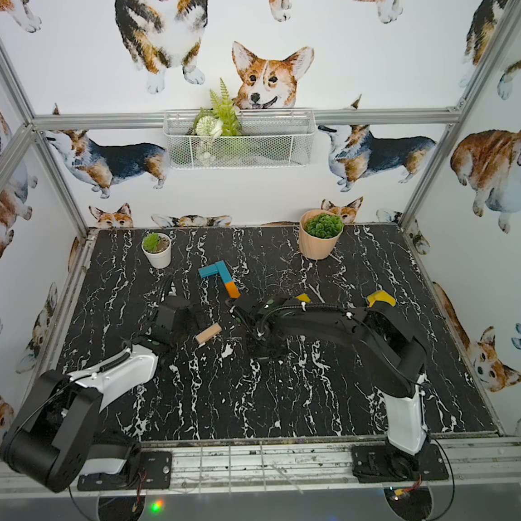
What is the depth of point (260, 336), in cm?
69.7
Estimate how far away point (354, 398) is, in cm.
85.5
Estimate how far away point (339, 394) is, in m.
0.862
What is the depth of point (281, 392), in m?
0.864
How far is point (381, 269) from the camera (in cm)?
112.4
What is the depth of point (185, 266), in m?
1.135
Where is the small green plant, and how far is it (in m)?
(151, 244), 1.060 m
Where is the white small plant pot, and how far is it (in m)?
(157, 247), 1.069 m
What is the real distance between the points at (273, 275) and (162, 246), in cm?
37.3
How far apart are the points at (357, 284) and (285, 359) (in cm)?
35.9
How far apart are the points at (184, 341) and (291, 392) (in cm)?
32.1
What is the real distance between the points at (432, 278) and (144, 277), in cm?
96.5
